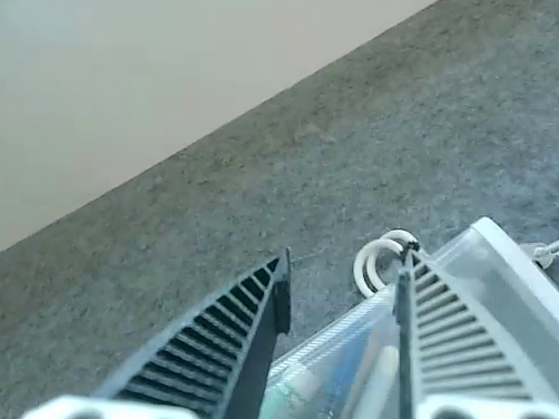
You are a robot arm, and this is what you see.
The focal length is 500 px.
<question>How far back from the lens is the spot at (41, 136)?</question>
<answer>About 479 millimetres</answer>
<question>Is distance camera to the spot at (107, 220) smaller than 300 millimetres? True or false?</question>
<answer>False</answer>
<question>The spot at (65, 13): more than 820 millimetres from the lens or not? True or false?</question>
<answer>False</answer>
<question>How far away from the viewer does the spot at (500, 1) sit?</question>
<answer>About 476 millimetres</answer>
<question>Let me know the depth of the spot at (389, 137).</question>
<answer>About 407 millimetres</answer>
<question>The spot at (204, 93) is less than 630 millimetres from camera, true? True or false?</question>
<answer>True</answer>
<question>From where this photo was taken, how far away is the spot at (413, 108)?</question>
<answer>About 419 millimetres</answer>
